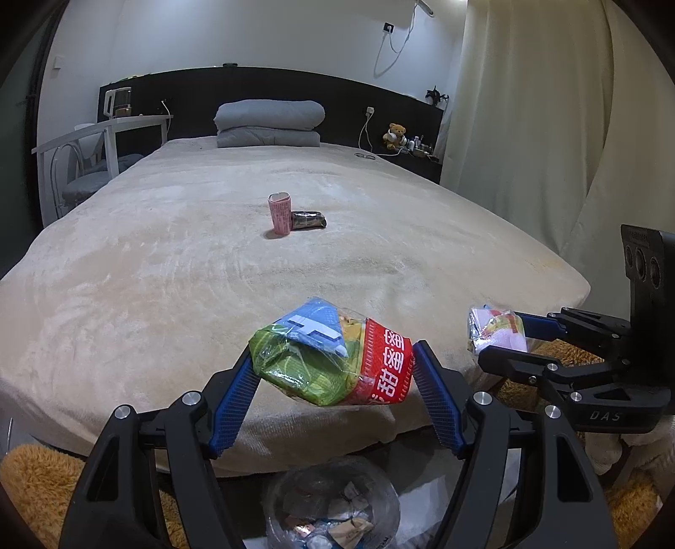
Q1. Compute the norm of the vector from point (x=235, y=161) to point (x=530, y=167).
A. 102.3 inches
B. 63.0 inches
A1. B

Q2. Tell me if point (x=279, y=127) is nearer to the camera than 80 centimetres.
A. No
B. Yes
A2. A

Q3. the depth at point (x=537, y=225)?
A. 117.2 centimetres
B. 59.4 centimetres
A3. A

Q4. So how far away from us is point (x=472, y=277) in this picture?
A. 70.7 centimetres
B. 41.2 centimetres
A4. B

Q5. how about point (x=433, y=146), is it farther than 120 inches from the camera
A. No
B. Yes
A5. A

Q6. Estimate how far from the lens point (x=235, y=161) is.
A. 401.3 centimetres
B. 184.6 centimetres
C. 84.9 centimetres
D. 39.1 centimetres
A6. C

